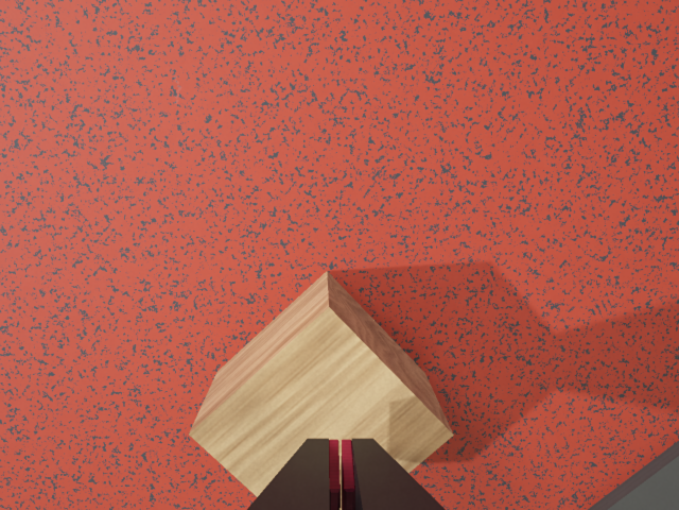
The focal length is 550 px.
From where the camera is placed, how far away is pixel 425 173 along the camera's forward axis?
17.8 cm

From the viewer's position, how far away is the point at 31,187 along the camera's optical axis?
17.5cm

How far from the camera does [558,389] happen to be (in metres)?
0.194

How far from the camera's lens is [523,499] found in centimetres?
20.2

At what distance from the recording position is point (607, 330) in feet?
0.626

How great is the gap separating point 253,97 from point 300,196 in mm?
34

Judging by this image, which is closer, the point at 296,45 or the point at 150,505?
the point at 296,45

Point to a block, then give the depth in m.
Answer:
(317, 391), 0.146 m

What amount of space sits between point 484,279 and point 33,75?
157 millimetres

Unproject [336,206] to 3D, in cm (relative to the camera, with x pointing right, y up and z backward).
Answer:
(-0.1, 1.6, -17.9)

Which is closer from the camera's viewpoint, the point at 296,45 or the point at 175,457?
the point at 296,45

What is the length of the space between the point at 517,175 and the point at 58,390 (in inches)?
6.69

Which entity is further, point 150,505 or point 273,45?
point 150,505

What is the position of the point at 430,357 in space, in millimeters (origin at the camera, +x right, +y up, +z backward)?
(31, -35, -190)

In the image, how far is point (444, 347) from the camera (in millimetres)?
190

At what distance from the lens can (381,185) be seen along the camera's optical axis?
0.585 ft

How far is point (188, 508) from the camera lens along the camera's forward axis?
19.8 centimetres

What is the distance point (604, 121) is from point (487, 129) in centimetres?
3.8
